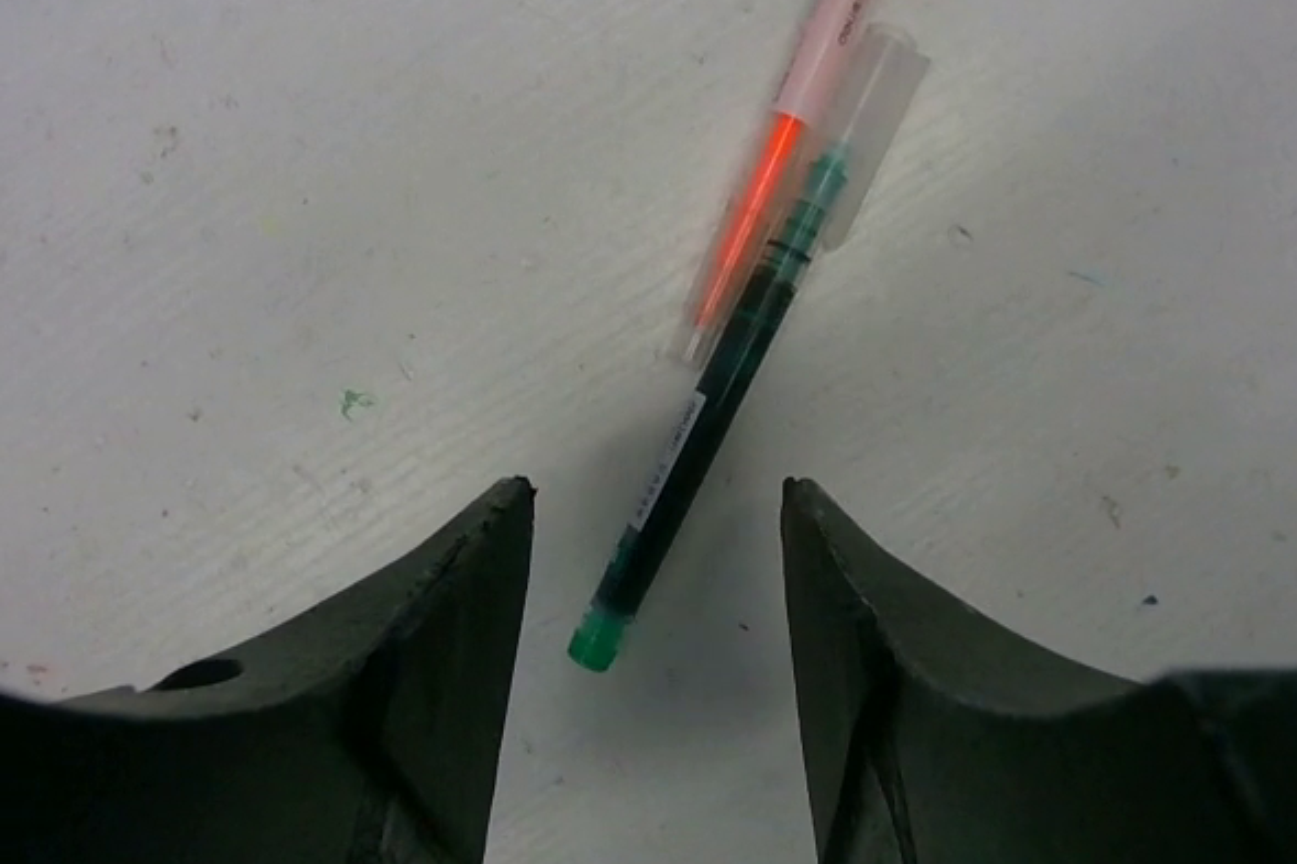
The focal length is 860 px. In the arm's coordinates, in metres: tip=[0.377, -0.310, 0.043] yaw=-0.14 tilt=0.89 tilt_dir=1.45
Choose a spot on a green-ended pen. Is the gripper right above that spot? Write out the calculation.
Green-ended pen: at (838, 165)
Going straight down, the gripper lands at: (677, 478)
Error right in the picture ≈ 0.032 m
Error up in the picture ≈ 0.061 m
Picture right, in the arm's axes = (cos(yaw), sin(yaw)) = (cos(-0.14), sin(-0.14)) = (0.990, -0.140)
Picture up, in the arm's axes = (-sin(yaw), cos(yaw)) = (0.140, 0.990)
Move = error right * picture right + error up * picture up = 0.032 * (0.990, -0.140) + 0.061 * (0.140, 0.990) = (0.040, 0.056) m
New position = tip + move = (0.377, -0.310) + (0.040, 0.056) = (0.417, -0.254) m
Distance to move = sqrt(0.040^2 + 0.056^2) = 0.069 m
Lined up (within 0.02 m)? 0.069 >= 0.02, so no
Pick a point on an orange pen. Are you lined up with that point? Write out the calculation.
Orange pen: at (838, 18)
Going straight down, the gripper lands at: (677, 478)
Error right in the picture ≈ 0.032 m
Error up in the picture ≈ 0.092 m
Picture right, in the arm's axes = (cos(yaw), sin(yaw)) = (cos(-0.14), sin(-0.14)) = (0.990, -0.140)
Picture up, in the arm's axes = (-sin(yaw), cos(yaw)) = (0.140, 0.990)
Move = error right * picture right + error up * picture up = 0.032 * (0.990, -0.140) + 0.092 * (0.140, 0.990) = (0.045, 0.087) m
New position = tip + move = (0.377, -0.310) + (0.045, 0.087) = (0.422, -0.223) m
Distance to move = sqrt(0.045^2 + 0.087^2) = 0.098 m
Lined up (within 0.02 m)? 0.098 >= 0.02, so no
